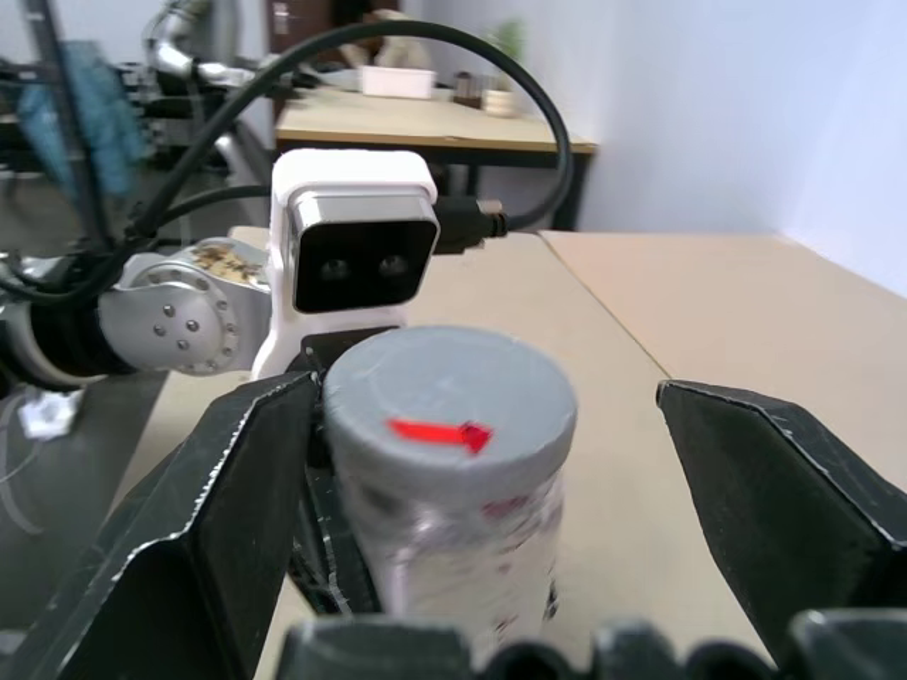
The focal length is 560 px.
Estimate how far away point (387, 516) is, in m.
0.100
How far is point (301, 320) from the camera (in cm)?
17.5
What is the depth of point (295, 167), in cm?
15.6
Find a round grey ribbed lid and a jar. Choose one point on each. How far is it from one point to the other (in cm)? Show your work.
Round grey ribbed lid: at (451, 376), depth ~ 11.2 cm
Jar: at (451, 421), depth ~ 10.0 cm
Offset in the image plane ~ 0.7 cm
Depth offset = 11.2 - 10.0 = 1.2 cm
Straight-line distance = sqrt(offset in the image plane**2 + depth offset**2) = sqrt(0.7**2 + 1.2**2) = 1.4 cm
